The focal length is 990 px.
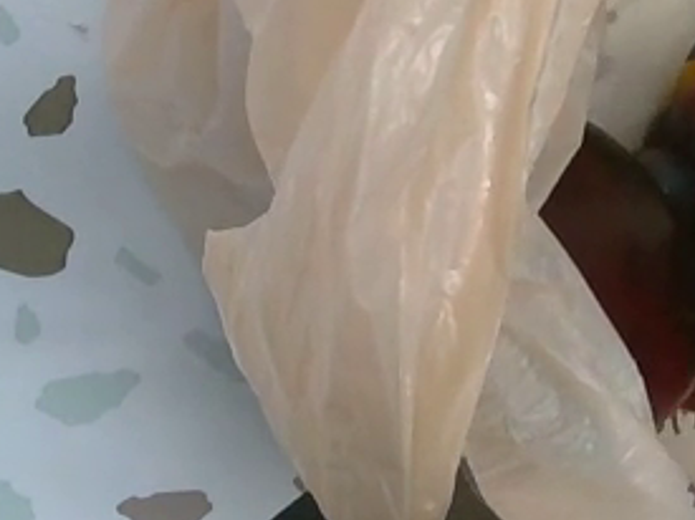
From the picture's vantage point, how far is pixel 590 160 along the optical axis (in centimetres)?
19.9

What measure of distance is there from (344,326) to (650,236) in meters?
0.125

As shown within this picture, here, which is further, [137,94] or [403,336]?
[137,94]

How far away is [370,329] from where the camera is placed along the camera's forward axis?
0.307ft

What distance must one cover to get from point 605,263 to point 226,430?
0.095 metres

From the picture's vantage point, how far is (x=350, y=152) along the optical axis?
0.096 meters

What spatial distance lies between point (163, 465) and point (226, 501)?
0.019 meters

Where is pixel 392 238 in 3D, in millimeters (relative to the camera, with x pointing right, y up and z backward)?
(4, 2, -94)

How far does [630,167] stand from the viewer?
0.671 feet

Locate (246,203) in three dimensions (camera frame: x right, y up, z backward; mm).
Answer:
(-20, 12, -209)

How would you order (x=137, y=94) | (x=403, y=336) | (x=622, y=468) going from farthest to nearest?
(x=137, y=94) > (x=622, y=468) > (x=403, y=336)

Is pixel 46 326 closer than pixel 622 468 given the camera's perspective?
No

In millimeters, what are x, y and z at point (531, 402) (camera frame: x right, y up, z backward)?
(30, -23, -157)

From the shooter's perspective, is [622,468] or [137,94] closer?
[622,468]

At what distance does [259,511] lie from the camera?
0.240 m

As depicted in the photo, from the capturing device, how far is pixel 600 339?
0.515ft

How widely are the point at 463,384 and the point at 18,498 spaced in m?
0.150

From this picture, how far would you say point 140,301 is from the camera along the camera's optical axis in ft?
0.703

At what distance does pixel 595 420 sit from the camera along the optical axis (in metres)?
0.159

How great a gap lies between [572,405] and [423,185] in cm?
7.6

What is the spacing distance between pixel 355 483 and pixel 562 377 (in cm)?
6.9

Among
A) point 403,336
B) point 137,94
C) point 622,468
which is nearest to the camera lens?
point 403,336

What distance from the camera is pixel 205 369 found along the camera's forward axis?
0.735 feet
